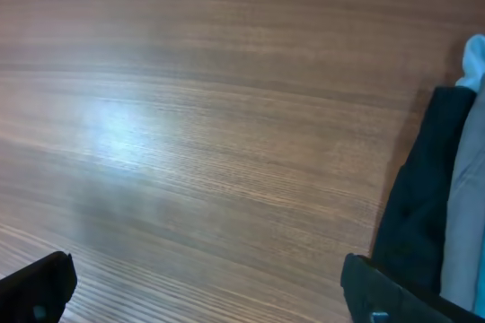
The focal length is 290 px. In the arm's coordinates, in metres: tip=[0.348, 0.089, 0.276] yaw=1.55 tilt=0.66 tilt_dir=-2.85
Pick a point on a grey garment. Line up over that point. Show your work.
Grey garment: at (462, 206)
Going straight down, the gripper lands at: (261, 231)
Gap right in the image ≈ 0.200 m
Gap up in the image ≈ 0.029 m
Image right, in the arm's axes = (cos(yaw), sin(yaw)) = (cos(1.55), sin(1.55)) = (0.021, 1.000)
Image up, in the arm's axes = (-sin(yaw), cos(yaw)) = (-1.000, 0.021)
Move = gap right × image right + gap up × image up = 0.200 × (0.021, 1.000) + 0.029 × (-1.000, 0.021) = (-0.025, 0.201) m
Target = tip + move = (0.348, 0.089) + (-0.025, 0.201) = (0.323, 0.290) m
Length of the move = √((-0.025)² + 0.201²) = 0.203 m
Already lined up (within 0.02 m)? 0.203 ≥ 0.02, so no
